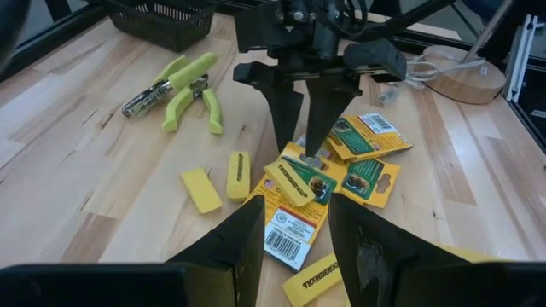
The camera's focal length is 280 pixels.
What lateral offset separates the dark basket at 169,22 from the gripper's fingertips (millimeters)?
Should be 162 millimeters left.
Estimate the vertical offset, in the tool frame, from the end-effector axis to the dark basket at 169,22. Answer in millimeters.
Move 101 millimeters up.
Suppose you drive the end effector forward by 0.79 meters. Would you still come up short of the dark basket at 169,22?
No.
